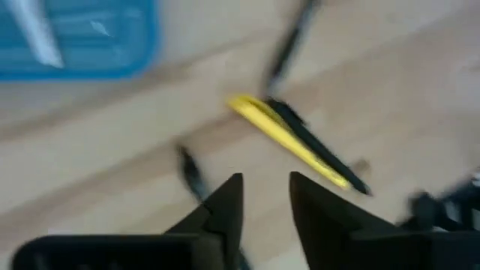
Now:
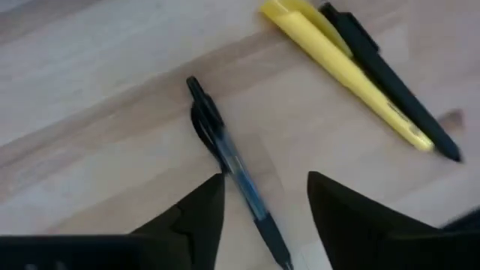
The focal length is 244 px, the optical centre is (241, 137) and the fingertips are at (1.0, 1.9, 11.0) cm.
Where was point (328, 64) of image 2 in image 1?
[272, 135]
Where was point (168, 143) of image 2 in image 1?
[161, 190]
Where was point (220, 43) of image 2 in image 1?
[198, 122]
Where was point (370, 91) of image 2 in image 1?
[302, 150]
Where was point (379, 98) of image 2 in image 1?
[308, 154]
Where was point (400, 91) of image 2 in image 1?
[322, 149]
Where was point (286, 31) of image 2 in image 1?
[243, 115]
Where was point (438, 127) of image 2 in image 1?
[349, 171]
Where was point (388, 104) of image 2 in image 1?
[315, 158]
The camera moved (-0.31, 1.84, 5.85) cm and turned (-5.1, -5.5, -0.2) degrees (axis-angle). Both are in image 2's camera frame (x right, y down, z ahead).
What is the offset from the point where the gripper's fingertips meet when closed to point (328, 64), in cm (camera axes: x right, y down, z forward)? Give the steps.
In image 1: (272, 135)
Lens distortion: small
Corrected for the turn = (272, 135) rotated by (5.1, 5.5, 0.2) degrees = (296, 113)
Parallax in y = 113 − 64 = 49 px
Pixels from centre = 113 − 137 = -24 px
Depth = (focal length × move down − pixels from centre × move ahead) ÷ parallax = (244 × 1.84 − (-24) × 5.85) ÷ 49 = (448.96 − (-140.4)) ÷ 49 = 589.36 ÷ 49 = 12.0 cm
Right of the camera = (x − centre x) × depth ÷ focal length = (328 − 241) × 12.0 ÷ 244 = 4.3 cm
Down from the camera = (y − centre y) × depth ÷ focal length = (64 − 137) × 12.0 ÷ 244 = -3.6 cm
From the fingertips = (right, down, depth) − fingertips = (4.3, -3.6, 12.0) − (1.0, 1.9, 11.0) = (3.3, -5.5, 1.0) cm
Between the fingers? no
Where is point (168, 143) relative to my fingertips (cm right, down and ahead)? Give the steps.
In image 1: (161, 190)
Lens distortion: small
Corrected for the turn = (161, 190) rotated by (5.1, 5.5, 0.2) degrees = (187, 166)
Parallax in y = 166 − 143 = 23 px
Pixels from centre = 166 − 137 = 29 px
Depth = (focal length × move down − pixels from centre × move ahead) ÷ parallax = (244 × 1.84 − 29 × 5.85) ÷ 23 = (448.96 − 169.65) ÷ 23 = 279.31 ÷ 23 = 12.1 cm
Right of the camera = (x − centre x) × depth ÷ focal length = (168 − 241) × 12.1 ÷ 244 = -3.6 cm
Down from the camera = (y − centre y) × depth ÷ focal length = (143 − 137) × 12.1 ÷ 244 = 0.3 cm
From the fingertips = (right, down, depth) − fingertips = (-3.6, 0.3, 12.1) − (1.0, 1.9, 11.0) = (-4.6, -1.6, 1.1) cm
Between the fingers? no
